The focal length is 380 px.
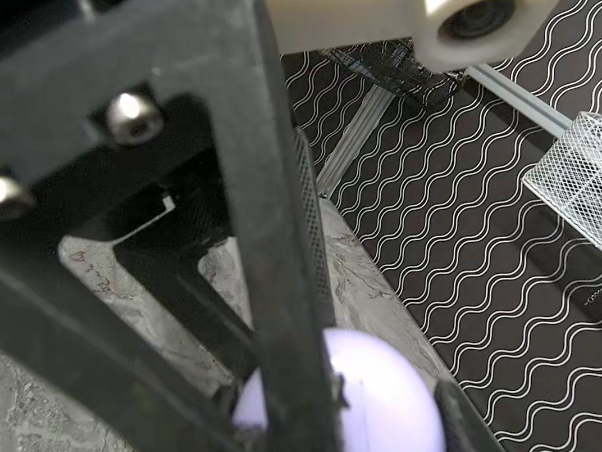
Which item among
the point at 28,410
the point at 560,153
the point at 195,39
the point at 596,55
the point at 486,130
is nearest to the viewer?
the point at 195,39

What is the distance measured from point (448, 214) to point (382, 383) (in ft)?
2.207

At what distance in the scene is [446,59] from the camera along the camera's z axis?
0.107 metres

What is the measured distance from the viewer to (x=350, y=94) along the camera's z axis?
0.783m

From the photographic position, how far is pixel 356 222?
2.826ft

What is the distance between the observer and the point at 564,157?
1.454 ft

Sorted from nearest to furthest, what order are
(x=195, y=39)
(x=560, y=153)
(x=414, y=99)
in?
(x=195, y=39), (x=560, y=153), (x=414, y=99)

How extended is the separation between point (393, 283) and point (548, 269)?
292 mm

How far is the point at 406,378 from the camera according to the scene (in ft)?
0.277

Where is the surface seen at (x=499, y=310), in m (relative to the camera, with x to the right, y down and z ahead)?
(0.335, 0.132, 0.619)

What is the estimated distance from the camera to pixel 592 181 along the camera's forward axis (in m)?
0.423

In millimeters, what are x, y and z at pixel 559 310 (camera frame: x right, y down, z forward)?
(397, 121, 555)

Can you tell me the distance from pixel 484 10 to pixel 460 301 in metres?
0.650

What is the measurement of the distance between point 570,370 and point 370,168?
0.503 meters

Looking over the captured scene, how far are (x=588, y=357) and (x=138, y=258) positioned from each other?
2.111ft

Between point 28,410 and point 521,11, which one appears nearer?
point 521,11

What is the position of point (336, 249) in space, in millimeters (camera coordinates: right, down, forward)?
(71, 40, 732)

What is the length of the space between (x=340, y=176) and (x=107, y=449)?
26.87 inches

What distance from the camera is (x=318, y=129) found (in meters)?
0.803

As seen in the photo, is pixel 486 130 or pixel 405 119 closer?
pixel 486 130

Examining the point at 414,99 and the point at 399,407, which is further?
the point at 414,99

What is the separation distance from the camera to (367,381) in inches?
3.27

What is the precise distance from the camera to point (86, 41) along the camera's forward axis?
0.173 ft
